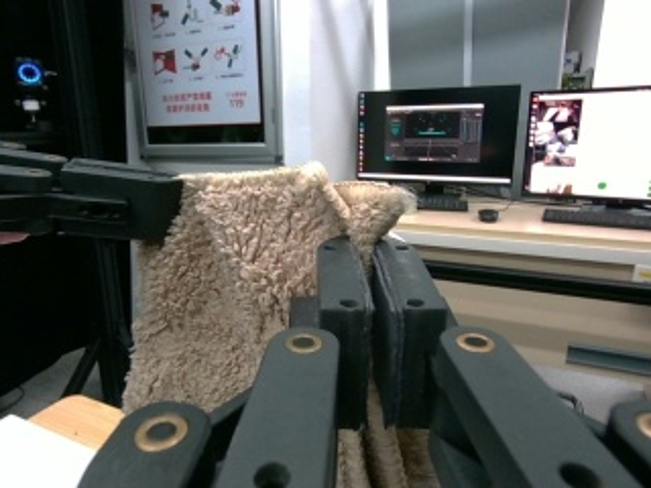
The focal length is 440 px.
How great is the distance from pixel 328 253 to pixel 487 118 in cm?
167.2

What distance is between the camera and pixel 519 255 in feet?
4.11

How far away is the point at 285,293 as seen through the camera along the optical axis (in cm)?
12.5

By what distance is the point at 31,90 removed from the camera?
1368 millimetres

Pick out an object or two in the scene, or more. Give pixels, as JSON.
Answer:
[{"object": "cloth", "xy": [228, 295]}]

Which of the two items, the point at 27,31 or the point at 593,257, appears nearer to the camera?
the point at 593,257

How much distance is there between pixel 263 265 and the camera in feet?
0.41

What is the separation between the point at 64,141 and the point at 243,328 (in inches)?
63.03

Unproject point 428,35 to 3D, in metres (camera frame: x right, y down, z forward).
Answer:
(0.449, -0.911, 1.927)

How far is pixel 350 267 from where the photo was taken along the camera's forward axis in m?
0.09

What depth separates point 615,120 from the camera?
1.38 m

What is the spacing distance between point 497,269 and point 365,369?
100.8 cm

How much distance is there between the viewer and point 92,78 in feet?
4.61

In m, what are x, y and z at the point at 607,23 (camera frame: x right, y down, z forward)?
(1.346, -1.055, 2.106)

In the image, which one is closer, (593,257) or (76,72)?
(593,257)

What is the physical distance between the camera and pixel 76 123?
1.40 meters

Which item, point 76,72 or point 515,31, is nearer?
point 76,72

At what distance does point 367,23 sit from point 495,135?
72.1 cm
